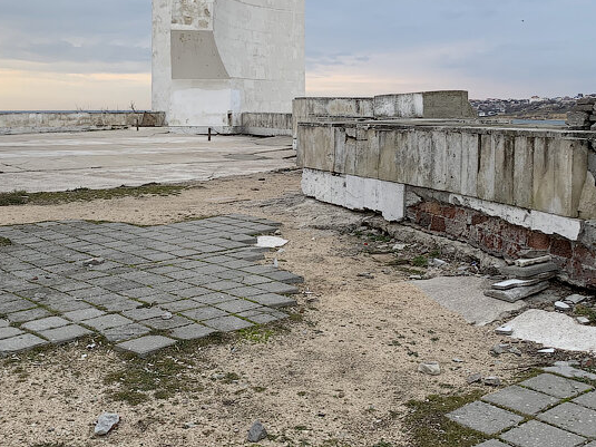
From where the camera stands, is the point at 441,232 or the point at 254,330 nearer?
the point at 254,330

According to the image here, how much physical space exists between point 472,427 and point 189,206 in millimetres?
5977

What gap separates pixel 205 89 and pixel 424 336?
20568 mm

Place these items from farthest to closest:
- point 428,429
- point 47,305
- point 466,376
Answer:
1. point 47,305
2. point 466,376
3. point 428,429

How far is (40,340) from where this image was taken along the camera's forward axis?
378 centimetres

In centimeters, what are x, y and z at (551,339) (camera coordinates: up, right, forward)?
(-64, 141, 398)

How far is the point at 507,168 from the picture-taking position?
515cm

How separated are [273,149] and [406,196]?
32.4ft

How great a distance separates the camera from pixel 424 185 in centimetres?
612

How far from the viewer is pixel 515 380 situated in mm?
3442

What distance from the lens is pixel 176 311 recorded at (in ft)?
14.2

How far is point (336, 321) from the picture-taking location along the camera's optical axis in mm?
4307

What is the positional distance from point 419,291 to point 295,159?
328 inches

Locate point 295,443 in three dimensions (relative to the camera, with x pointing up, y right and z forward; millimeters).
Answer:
(-868, -10, 2794)

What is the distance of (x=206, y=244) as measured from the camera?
20.5 ft

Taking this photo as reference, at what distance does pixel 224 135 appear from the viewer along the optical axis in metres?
22.1

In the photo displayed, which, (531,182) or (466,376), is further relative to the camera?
(531,182)

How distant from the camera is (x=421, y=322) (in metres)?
4.33

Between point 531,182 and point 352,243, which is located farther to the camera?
point 352,243

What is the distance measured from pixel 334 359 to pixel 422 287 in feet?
5.09

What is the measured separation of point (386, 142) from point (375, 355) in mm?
3203

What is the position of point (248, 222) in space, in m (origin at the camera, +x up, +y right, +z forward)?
(0.01, -0.51, 7.32)

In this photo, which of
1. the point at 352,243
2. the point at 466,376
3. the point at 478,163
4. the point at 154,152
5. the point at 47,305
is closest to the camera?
the point at 466,376
